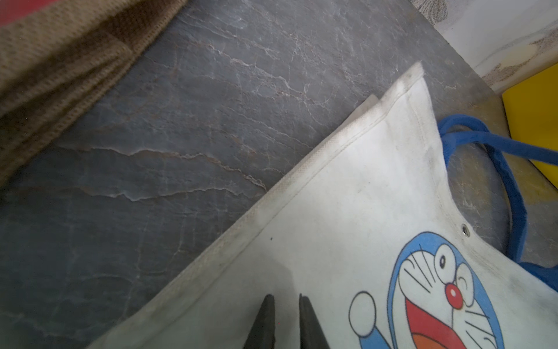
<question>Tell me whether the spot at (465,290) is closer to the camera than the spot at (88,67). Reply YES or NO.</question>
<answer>NO</answer>
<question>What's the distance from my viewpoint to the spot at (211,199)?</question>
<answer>About 10.3 centimeters</answer>
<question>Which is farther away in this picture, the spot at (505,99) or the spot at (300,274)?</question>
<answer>The spot at (505,99)</answer>
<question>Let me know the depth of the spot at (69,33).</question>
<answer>About 7.7 centimeters</answer>
